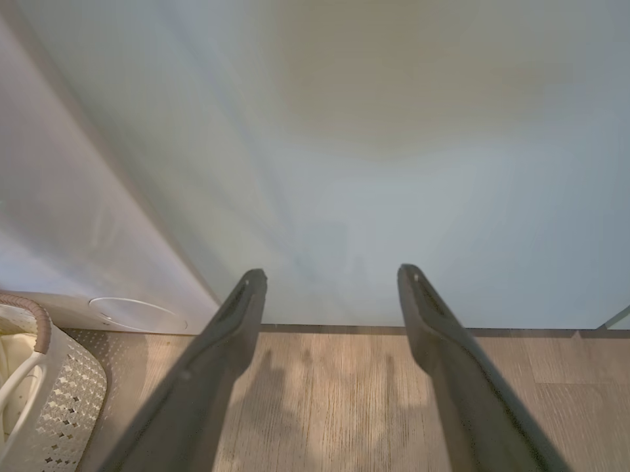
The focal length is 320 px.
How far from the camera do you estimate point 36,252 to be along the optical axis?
0.28 metres

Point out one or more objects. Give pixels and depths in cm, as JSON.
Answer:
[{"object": "washing machine", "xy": [13, 197], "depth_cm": 22.2}, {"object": "pale teal cabinet", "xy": [373, 164], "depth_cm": 17.9}]

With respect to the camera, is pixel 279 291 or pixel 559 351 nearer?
pixel 279 291

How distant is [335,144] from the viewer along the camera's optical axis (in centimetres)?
17.0

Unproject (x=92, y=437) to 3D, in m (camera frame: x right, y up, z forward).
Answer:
(-0.270, -0.246, 0.392)

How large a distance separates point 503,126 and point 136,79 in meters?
0.18

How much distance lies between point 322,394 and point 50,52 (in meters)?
0.41

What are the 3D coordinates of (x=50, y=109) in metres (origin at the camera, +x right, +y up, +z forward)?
(-0.134, 0.064, 0.164)

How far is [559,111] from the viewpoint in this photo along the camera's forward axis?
144mm

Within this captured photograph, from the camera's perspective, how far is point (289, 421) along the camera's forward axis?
38.9cm

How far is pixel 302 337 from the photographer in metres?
0.45

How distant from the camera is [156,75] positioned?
0.478 feet

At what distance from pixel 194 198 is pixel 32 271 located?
0.22 m

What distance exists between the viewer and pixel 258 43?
5.19 inches

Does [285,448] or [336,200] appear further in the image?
[285,448]

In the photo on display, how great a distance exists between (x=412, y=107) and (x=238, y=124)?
0.09 metres

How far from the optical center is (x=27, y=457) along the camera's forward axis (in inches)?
11.64

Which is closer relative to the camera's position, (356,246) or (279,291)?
(356,246)
